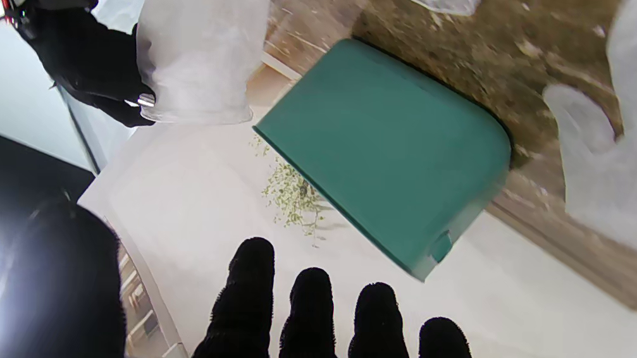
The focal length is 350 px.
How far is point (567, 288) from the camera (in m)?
0.487
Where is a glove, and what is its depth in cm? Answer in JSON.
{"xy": [86, 52], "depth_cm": 31.5}
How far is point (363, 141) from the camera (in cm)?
32.3
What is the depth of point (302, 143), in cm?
34.8
